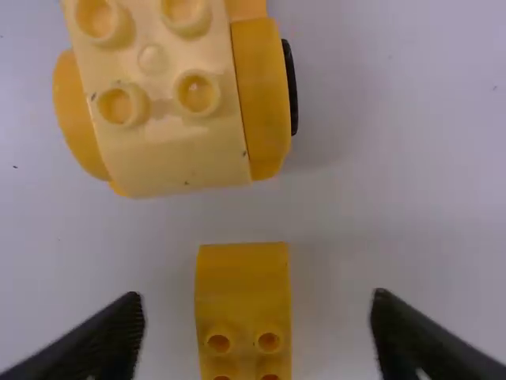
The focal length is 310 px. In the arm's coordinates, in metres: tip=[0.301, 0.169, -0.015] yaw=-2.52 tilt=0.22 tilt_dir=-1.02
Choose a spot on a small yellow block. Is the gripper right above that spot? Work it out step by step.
Small yellow block: at (243, 273)
Going straight down, the gripper lands at: (256, 307)
Gap right in the picture ~ -0.004 m
Gap up in the picture ~ 0.008 m
Picture right, in the arm's axes = (cos(yaw), sin(yaw)) = (cos(-2.52), sin(-2.52)) = (-0.813, -0.582)
Picture up, in the arm's axes = (-sin(yaw), cos(yaw)) = (0.582, -0.813)
Move = gap right * picture right + gap up * picture up = -0.004 * (-0.813, -0.582) + 0.008 * (0.582, -0.813) = (0.008, -0.004) m
Target = tip + move = (0.301, 0.169) + (0.008, -0.004) = (0.309, 0.165) m
Length of the move = sqrt(0.008**2 + (-0.004)**2) = 0.009 m
Lined up (within 0.02 m)? 0.009 < 0.02, so yes
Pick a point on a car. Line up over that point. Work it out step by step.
Car: at (173, 150)
Going straight down, the gripper lands at: (256, 307)
Gap right in the picture ~ -0.017 m
Gap up in the picture ~ 0.049 m
Picture right, in the arm's axes = (cos(yaw), sin(yaw)) = (cos(-2.52), sin(-2.52)) = (-0.813, -0.582)
Picture up, in the arm's axes = (-sin(yaw), cos(yaw)) = (0.582, -0.813)
Move = gap right * picture right + gap up * picture up = -0.017 * (-0.813, -0.582) + 0.049 * (0.582, -0.813) = (0.042, -0.030) m
Target = tip + move = (0.301, 0.169) + (0.042, -0.030) = (0.343, 0.139) m
Length of the move = sqrt(0.042**2 + (-0.030)**2) = 0.052 m
Already lined up (within 0.02 m)? 0.052 >= 0.02, so no
